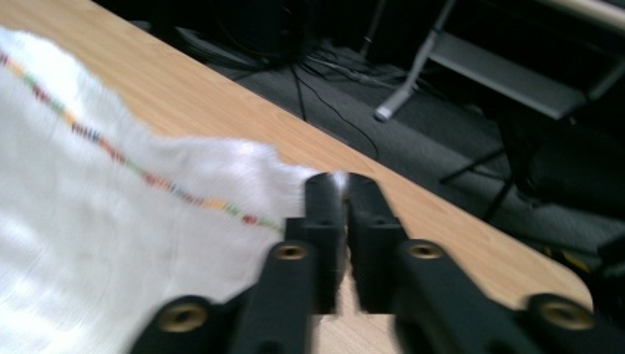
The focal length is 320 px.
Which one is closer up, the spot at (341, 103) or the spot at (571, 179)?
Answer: The spot at (571, 179), I think.
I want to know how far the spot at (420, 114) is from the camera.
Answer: Around 1.75 metres.
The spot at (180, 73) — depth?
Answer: Estimated at 0.41 metres.
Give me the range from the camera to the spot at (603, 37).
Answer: It's 1.44 metres away.
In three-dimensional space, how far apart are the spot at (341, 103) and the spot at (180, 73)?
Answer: About 1.28 metres apart.
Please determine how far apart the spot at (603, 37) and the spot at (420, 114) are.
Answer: I'd say 0.83 metres.
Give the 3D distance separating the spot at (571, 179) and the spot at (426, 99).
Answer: I get 1.11 metres.
